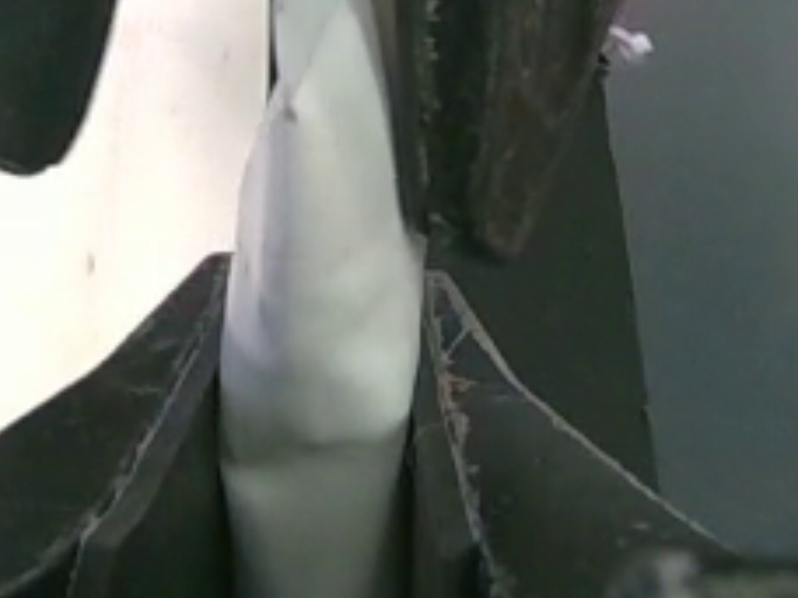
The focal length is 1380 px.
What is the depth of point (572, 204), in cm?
50.6
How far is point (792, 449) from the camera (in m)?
0.49
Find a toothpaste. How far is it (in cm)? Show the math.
Pixel: (323, 473)
Endpoints: (220, 406), (409, 410)
Size in the image = √((409 − 220)² + (410 − 406)²) = 189 px
Real size ≈ 1.4 cm
Distance from the camera = focal length × real size / size in the image = 1380 × 1.4 / 189 = 10.2 cm
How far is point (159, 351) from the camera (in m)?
0.11
